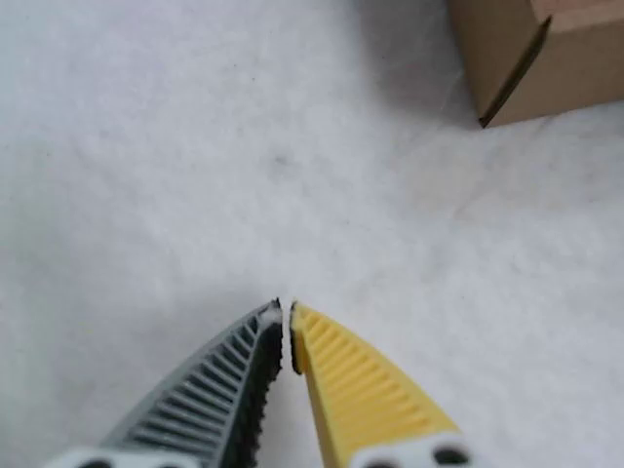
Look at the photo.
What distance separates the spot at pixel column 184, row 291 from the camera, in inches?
6.6 inches or so.
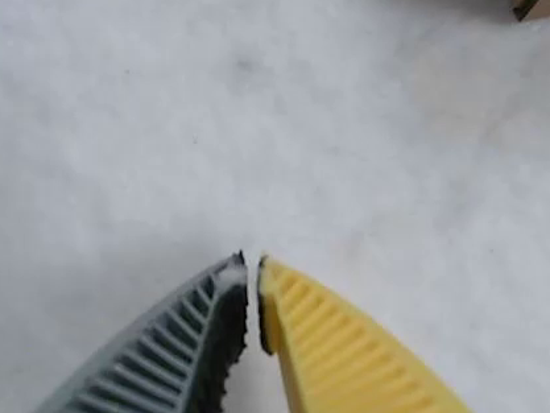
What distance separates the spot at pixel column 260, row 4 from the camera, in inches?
6.8 inches or so.
